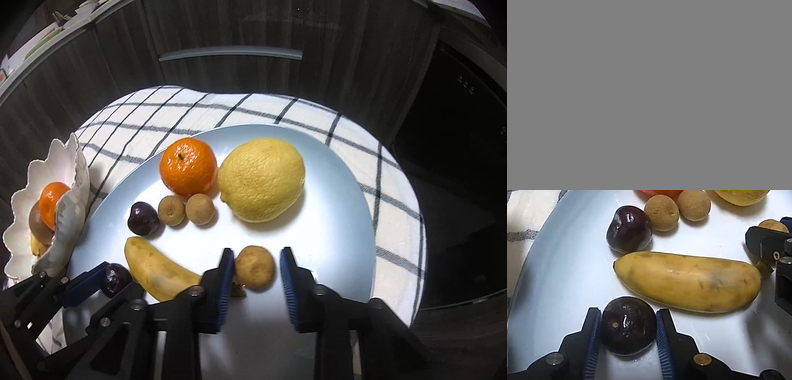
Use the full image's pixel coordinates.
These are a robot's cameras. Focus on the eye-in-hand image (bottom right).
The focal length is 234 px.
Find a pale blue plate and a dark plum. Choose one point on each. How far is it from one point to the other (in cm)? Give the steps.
Pale blue plate: at (562, 264), depth ≈ 13.5 cm
Dark plum: at (628, 234), depth ≈ 13.3 cm
Gap in the image plane ≈ 4.3 cm
Depth gap = 13.5 - 13.3 = 0.2 cm
Total distance = sqrt(gap in the image plane^2 + depth gap^2) = sqrt(4.3^2 + 0.2^2) = 4.3 cm
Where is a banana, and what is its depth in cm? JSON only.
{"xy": [688, 282], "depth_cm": 11.4}
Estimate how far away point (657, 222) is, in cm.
14.7
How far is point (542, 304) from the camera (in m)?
0.12
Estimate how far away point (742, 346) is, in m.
0.12
